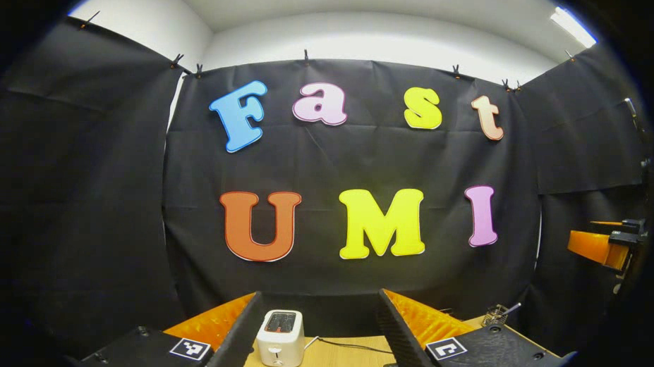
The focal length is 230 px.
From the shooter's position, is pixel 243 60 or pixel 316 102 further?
pixel 243 60

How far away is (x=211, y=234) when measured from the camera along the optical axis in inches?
28.31

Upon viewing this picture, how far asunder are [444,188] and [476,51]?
1255mm

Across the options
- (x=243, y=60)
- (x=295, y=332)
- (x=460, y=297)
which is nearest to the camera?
(x=295, y=332)

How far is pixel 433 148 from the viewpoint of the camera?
789 millimetres

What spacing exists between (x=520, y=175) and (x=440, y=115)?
0.49 meters

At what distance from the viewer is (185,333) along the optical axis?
0.220 feet

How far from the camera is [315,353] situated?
50.1 centimetres

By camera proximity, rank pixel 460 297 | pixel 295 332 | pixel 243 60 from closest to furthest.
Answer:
pixel 295 332 → pixel 460 297 → pixel 243 60

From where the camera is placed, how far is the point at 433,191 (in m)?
0.77

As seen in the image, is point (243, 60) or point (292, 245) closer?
point (292, 245)

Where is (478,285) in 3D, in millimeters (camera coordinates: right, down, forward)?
(670, 495, 728)

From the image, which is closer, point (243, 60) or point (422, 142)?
point (422, 142)

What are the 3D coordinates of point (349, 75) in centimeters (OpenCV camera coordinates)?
(9.3, -51.1, 83.2)

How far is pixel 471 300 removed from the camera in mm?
716

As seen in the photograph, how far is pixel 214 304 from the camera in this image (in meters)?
0.68

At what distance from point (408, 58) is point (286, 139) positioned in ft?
3.10

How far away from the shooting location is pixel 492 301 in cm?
66.7

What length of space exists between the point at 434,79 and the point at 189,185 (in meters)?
1.12

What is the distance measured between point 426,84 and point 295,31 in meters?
0.96

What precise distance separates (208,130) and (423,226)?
91.2 centimetres

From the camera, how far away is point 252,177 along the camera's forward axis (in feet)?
2.50

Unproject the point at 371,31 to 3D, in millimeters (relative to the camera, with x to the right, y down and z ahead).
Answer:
(283, -1120, 1119)
